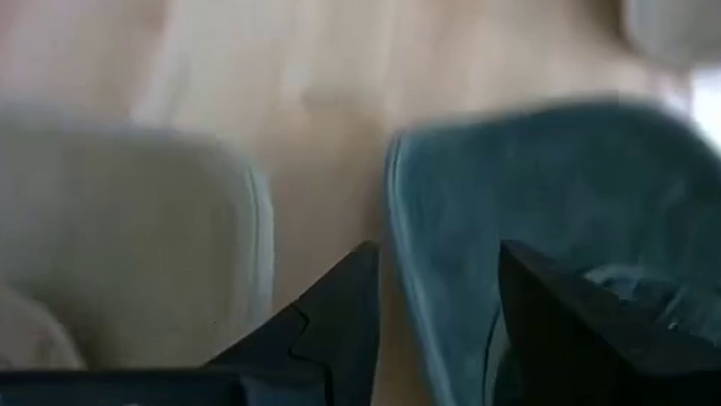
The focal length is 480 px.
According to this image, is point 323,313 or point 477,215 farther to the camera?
point 477,215

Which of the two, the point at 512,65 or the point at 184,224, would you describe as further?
the point at 512,65

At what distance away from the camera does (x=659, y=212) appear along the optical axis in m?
0.198

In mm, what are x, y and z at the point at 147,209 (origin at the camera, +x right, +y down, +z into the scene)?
(-71, 2, 169)

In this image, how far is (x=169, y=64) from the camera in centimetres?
18.3

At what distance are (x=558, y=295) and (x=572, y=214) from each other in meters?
0.138

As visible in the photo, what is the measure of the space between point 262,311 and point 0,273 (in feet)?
0.256

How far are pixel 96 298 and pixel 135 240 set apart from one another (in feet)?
0.068

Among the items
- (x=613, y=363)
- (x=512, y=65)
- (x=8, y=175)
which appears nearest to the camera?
(x=613, y=363)

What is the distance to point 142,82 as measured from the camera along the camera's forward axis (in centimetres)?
17.9

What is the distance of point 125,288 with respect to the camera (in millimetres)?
162

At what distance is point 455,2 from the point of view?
0.223 m

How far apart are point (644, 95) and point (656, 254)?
94mm

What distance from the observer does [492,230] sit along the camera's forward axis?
194 millimetres

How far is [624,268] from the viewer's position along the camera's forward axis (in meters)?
0.198

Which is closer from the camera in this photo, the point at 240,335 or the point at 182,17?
the point at 240,335

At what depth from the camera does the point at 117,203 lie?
0.167 meters

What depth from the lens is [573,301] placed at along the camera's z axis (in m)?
0.073

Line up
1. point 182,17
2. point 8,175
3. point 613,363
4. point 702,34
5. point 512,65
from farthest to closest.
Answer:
point 702,34 > point 512,65 > point 182,17 > point 8,175 > point 613,363

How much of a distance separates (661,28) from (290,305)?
10.71 inches

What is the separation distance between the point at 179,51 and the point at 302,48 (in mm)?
46

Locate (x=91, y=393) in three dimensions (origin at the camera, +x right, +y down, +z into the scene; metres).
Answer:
(-0.019, 0.014, 0.037)

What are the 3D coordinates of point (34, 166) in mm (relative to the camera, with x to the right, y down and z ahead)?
(-105, -12, 164)
